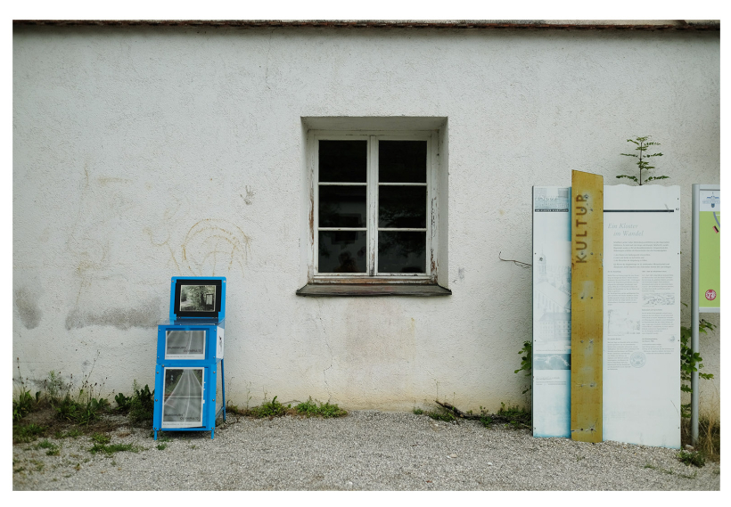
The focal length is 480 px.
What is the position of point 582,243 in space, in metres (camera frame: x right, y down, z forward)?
(1.69, -0.08, 3.75)

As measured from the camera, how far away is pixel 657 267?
3.78 meters

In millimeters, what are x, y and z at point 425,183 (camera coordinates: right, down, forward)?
(593, -694, 4755)

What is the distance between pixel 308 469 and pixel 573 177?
9.57 ft

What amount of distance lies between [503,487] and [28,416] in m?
3.94

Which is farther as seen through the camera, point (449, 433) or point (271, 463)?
point (449, 433)

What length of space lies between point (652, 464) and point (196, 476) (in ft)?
10.6

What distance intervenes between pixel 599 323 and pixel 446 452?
155 centimetres

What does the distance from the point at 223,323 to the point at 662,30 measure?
4.66 m

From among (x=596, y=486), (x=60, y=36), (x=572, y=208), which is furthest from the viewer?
(x=60, y=36)

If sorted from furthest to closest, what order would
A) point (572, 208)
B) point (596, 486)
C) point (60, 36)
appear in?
1. point (60, 36)
2. point (572, 208)
3. point (596, 486)

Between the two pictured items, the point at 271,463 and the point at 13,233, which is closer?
the point at 271,463

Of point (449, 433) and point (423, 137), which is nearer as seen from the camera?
point (449, 433)

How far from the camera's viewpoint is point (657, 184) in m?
4.11

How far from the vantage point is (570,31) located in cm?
434

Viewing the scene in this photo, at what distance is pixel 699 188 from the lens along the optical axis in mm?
3792

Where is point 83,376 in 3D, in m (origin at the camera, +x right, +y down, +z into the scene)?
(-2.60, 1.13, 4.44)

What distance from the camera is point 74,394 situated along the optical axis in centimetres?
442

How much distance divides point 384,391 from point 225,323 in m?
1.58

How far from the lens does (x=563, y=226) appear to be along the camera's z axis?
3801 mm

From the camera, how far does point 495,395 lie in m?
4.38

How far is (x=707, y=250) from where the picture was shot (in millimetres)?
3843

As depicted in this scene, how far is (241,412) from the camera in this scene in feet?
14.3
